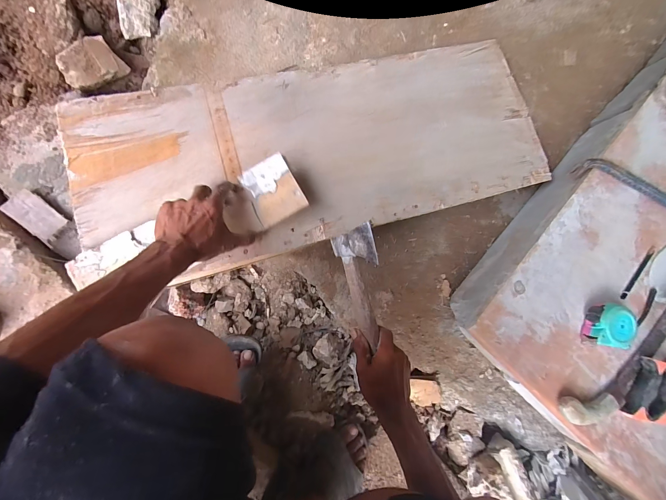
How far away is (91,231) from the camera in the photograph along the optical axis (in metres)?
0.486

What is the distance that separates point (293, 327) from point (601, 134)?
79.0 cm

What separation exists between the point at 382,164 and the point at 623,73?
70.1 centimetres

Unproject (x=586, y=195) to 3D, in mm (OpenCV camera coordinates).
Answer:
(474, -101, 553)

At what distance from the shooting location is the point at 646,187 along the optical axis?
0.560 m

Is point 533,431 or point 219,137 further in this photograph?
point 533,431

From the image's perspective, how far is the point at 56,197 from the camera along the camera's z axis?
52.4 centimetres

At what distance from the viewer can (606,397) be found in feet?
1.712

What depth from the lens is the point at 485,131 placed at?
24.67 inches

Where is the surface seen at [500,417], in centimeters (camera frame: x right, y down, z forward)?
(35.9, 36.0, 63.3)

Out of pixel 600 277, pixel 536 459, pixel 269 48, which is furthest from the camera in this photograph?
pixel 536 459

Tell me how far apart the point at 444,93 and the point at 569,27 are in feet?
1.399

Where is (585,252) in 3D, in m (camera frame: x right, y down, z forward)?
(0.465, 0.005, 0.544)

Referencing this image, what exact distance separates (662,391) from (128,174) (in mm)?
1042

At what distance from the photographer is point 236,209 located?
503 mm

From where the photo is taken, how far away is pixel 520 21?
705 millimetres

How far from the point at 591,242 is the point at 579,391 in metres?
0.269

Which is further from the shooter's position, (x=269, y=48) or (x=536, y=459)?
(x=536, y=459)

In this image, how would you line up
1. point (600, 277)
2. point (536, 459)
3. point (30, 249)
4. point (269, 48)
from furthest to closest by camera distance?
point (536, 459), point (269, 48), point (600, 277), point (30, 249)

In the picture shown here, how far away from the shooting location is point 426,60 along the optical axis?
2.089 ft

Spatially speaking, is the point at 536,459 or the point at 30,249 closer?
the point at 30,249

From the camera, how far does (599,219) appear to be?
1.829ft

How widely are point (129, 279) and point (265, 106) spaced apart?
0.406 m
